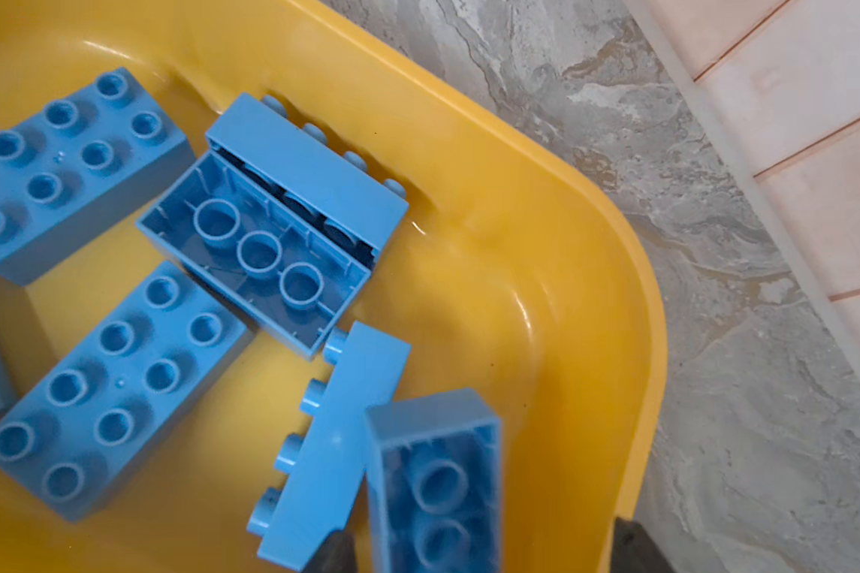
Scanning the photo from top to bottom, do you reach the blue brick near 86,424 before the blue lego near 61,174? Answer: no
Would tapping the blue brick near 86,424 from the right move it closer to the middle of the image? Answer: no
